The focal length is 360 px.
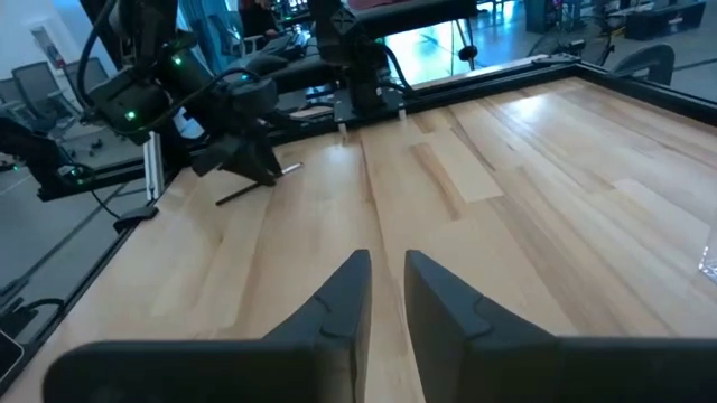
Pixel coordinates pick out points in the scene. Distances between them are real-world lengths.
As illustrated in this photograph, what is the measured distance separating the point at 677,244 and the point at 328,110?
55.7cm

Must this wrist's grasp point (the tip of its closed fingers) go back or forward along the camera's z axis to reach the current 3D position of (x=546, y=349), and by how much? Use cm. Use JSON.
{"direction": "back", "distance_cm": 6.7}

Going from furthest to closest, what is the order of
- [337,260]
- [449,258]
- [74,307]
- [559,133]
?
1. [559,133]
2. [74,307]
3. [337,260]
4. [449,258]

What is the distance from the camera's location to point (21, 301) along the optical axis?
13.55 inches

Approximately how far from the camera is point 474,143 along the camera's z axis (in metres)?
0.49

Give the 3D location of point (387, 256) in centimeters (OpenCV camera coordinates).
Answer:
(2.9, 4.9, 34.0)

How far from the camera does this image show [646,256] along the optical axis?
27.5cm

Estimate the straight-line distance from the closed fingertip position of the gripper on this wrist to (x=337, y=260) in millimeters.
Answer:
247

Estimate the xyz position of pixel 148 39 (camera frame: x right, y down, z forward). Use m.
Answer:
(-0.222, -0.177, 0.388)

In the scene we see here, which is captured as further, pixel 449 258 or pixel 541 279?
pixel 449 258

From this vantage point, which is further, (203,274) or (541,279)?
(203,274)

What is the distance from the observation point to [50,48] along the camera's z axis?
3746 mm

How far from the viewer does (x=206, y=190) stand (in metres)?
0.56

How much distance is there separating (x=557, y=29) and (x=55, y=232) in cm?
455.7

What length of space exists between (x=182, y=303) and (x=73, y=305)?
0.14 metres

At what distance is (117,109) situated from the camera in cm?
40.0

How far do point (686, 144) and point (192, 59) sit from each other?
559mm

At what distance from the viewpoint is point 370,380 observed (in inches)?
9.50

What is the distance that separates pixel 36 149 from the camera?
0.62 metres

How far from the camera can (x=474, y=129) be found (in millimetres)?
533

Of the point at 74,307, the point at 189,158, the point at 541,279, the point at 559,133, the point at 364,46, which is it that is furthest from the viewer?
the point at 189,158

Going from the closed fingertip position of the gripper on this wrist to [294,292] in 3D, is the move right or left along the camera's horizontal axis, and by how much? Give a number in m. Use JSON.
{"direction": "left", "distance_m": 0.066}

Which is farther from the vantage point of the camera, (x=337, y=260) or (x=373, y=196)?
(x=373, y=196)

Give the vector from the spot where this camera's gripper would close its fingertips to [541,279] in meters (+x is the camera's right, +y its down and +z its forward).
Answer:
(0.133, 0.039, 0.170)

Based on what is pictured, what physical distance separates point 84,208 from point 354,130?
9.689 ft

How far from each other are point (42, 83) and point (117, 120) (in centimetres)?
432.0

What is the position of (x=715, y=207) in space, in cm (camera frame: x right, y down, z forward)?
(30.0, 0.2, 30.2)
